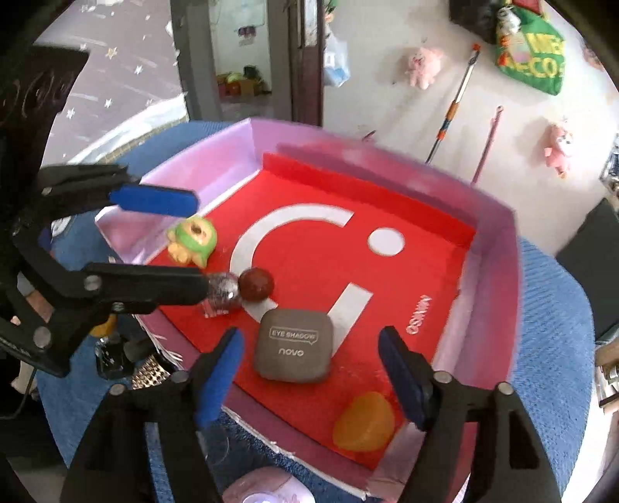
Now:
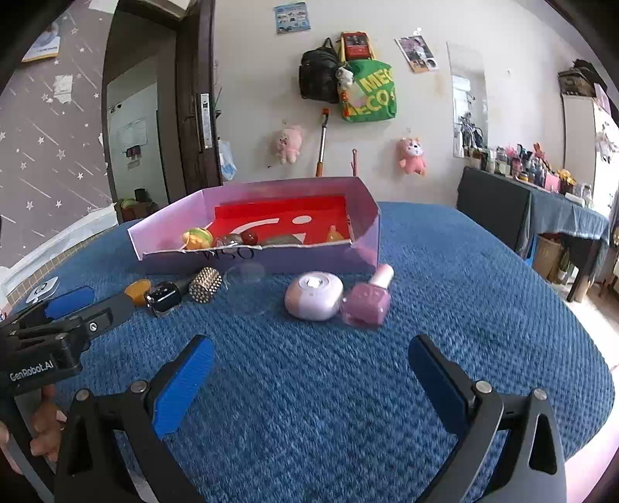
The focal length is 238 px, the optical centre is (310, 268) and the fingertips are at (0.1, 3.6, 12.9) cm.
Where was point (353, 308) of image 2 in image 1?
out of view
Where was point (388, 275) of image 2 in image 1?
out of view
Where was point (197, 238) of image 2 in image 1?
[180, 250]
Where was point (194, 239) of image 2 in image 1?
[174, 252]
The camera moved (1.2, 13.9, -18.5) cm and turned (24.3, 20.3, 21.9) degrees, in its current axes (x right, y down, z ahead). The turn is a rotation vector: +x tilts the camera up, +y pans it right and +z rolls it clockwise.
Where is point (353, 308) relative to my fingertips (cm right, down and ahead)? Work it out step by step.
In image 1: out of view, so can't triangulate
Depth by eye ≈ 18.1 cm
Right of the camera = (x − centre x) × depth ÷ focal length = (353 − 310) × 18.1 ÷ 238 = 3.3 cm
Down from the camera = (y − centre y) × depth ÷ focal length = (308 − 268) × 18.1 ÷ 238 = 3.0 cm
From the fingertips = (right, down, depth) − fingertips = (3.3, 3.0, 18.1) − (0.1, 3.6, 12.9) = (3.2, -0.6, 5.2) cm
Between the fingers? no
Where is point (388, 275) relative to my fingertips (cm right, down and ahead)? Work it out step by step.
In image 1: out of view, so can't triangulate
Depth by eye ≈ 21.6 cm
Right of the camera ≈ 7.4 cm
Down from the camera ≈ 0.7 cm
From the fingertips = (right, down, depth) − fingertips = (7.4, 0.7, 21.6) − (0.1, 3.6, 12.9) = (7.3, -2.9, 8.7) cm
Between the fingers? no
